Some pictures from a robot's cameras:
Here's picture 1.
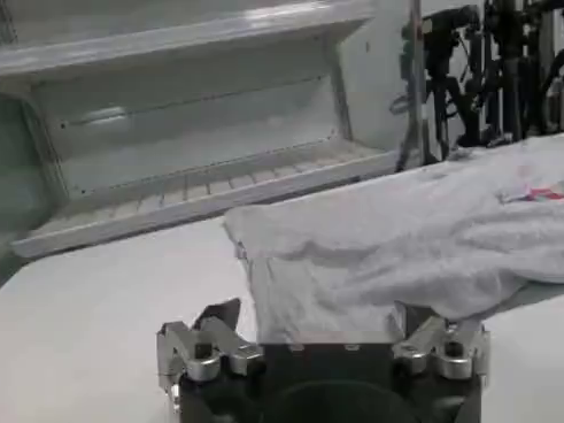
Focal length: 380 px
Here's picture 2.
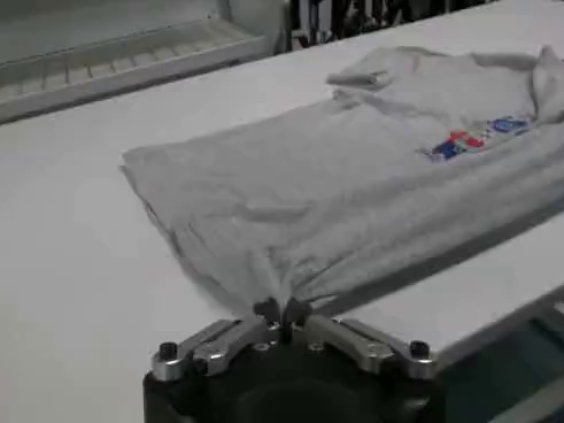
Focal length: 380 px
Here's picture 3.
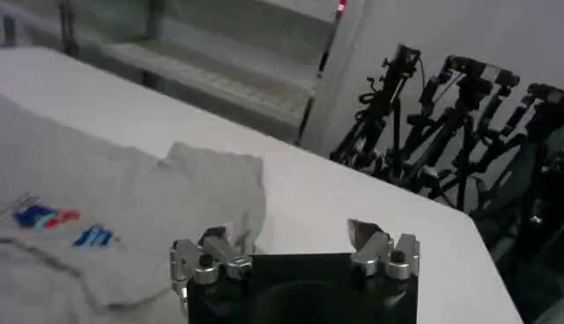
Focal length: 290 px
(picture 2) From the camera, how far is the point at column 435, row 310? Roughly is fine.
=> about 25 centimetres
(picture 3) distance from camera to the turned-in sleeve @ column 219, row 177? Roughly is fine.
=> about 51 centimetres
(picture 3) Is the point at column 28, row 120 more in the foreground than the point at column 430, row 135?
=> yes
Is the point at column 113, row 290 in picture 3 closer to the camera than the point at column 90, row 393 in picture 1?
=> no
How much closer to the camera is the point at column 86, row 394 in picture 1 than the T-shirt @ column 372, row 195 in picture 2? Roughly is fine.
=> 13 centimetres
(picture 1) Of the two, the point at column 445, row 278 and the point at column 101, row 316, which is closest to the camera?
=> the point at column 445, row 278
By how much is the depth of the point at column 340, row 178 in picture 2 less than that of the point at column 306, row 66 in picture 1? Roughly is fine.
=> 54 centimetres
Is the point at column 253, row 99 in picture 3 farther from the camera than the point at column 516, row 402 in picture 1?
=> yes
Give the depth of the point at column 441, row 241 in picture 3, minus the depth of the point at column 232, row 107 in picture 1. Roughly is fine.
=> -36 centimetres
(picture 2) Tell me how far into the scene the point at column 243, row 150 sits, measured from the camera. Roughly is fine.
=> about 42 centimetres
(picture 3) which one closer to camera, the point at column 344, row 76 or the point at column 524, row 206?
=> the point at column 524, row 206
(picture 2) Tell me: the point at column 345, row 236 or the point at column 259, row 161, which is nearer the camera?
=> the point at column 345, row 236
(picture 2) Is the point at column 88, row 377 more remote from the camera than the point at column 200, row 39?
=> no
